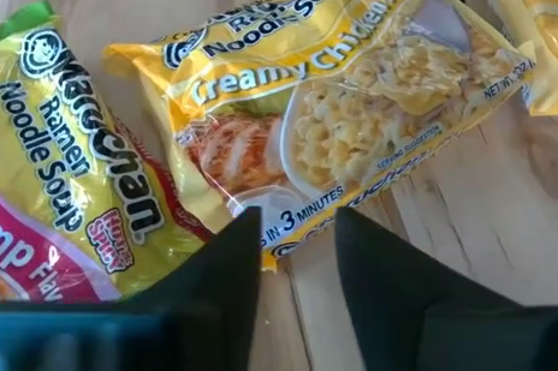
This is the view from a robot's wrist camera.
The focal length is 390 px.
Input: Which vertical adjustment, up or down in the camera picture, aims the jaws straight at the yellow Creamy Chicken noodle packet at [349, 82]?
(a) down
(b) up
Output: b
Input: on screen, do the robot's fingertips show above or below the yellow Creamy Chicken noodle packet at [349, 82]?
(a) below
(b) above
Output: a
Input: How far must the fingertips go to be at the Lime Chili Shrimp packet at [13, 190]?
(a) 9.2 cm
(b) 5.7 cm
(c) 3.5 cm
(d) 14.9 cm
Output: a
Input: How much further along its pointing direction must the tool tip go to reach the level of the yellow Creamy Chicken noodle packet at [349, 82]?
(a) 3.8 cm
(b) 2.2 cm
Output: a
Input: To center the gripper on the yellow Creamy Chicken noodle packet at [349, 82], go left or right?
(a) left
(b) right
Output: b
